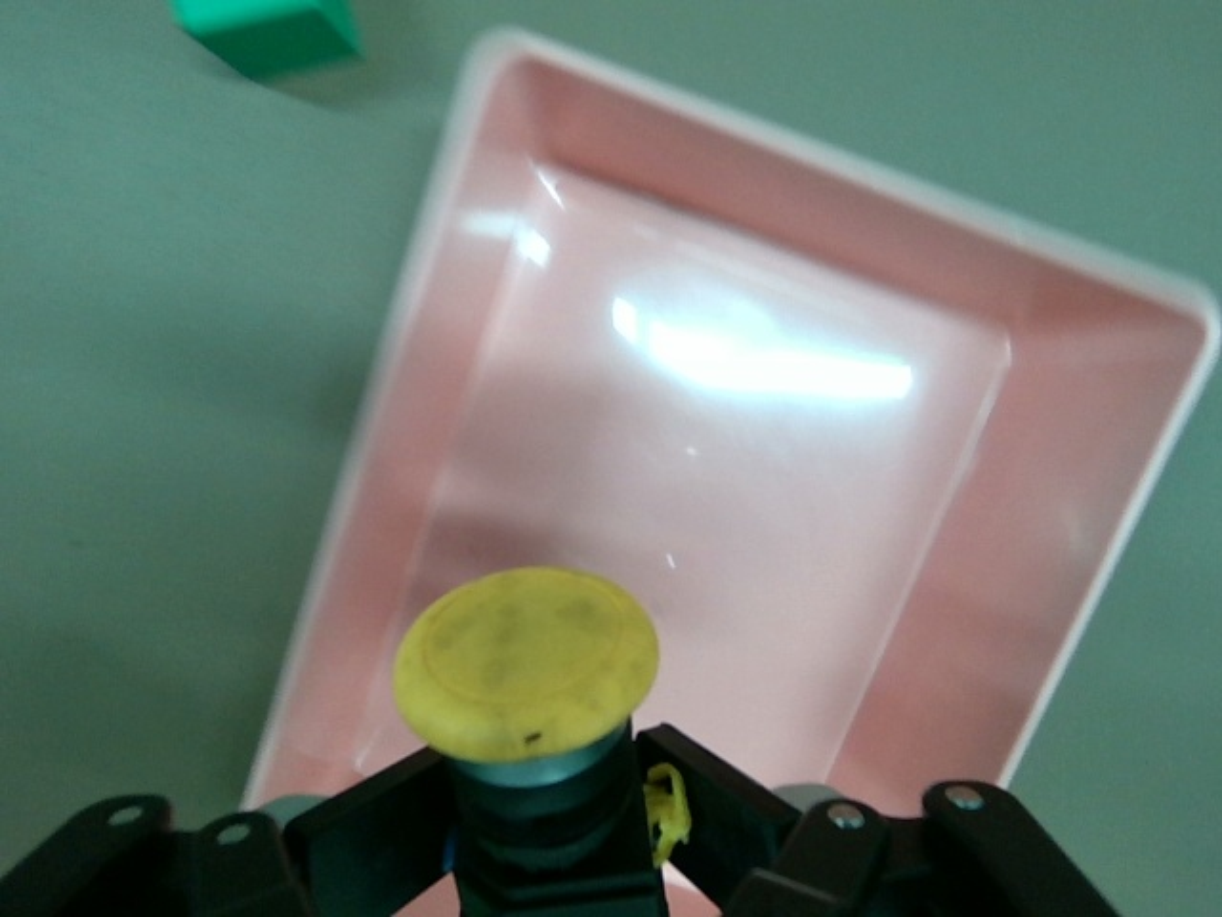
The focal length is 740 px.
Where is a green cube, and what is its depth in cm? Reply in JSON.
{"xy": [260, 37], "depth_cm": 28.0}
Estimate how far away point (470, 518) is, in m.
0.34
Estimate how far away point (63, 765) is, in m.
0.36
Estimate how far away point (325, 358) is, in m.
0.33
